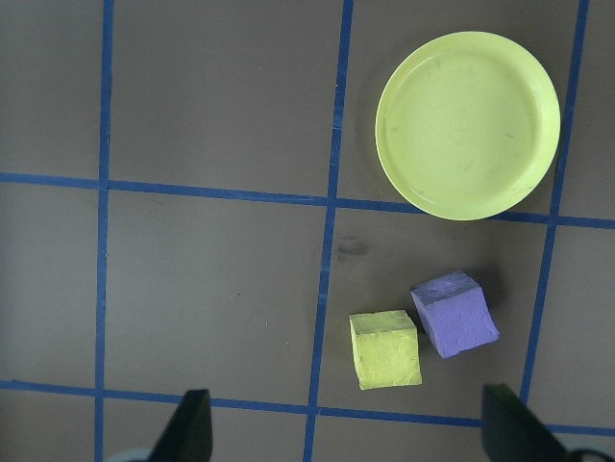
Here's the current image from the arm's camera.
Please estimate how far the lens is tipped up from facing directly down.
approx. 8°

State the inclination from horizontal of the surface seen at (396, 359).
approx. 1°

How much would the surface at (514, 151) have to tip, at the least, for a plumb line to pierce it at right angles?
approx. 6°

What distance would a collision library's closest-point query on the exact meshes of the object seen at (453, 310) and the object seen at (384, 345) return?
approx. 0.01 m

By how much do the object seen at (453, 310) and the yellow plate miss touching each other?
approx. 0.06 m

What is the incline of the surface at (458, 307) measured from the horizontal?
approx. 1°

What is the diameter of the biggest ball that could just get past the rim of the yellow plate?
approx. 0.17 m

